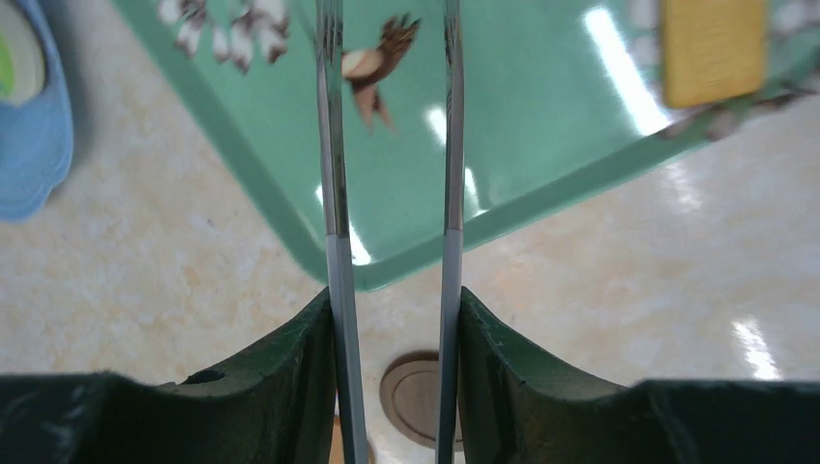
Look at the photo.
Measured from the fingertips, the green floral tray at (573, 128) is 13 cm away.
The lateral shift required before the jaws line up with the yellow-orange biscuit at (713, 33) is 13 cm right.
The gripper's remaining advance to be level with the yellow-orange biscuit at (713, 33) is 9 cm.
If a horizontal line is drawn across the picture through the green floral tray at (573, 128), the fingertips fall below it.
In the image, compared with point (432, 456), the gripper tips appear higher.
